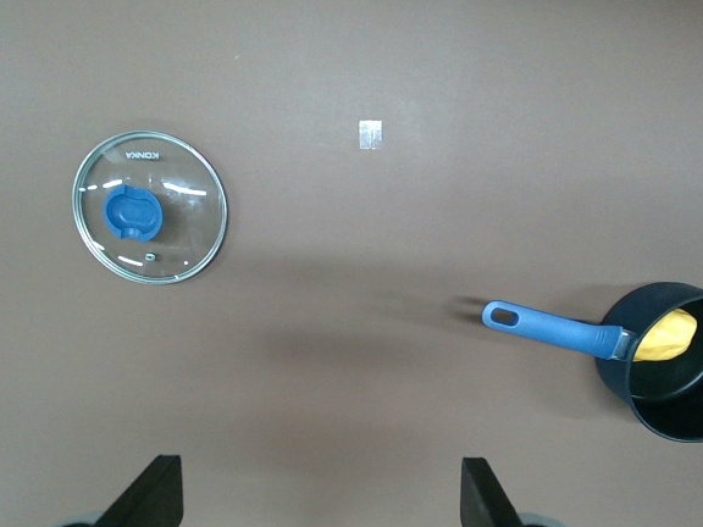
**By how much, and which way, is the lid off to the side of the gripper?**
The off-center distance of the lid from the gripper centerline is 7.9 in left.

**Using the camera on the wrist, should the hand be nudged up or down to point right at the lid?**
In my own camera frame, to point at the lid I have to go up.

**With 30 in more along my pointing direction, would I still be short of the lid? Yes or no?**
no

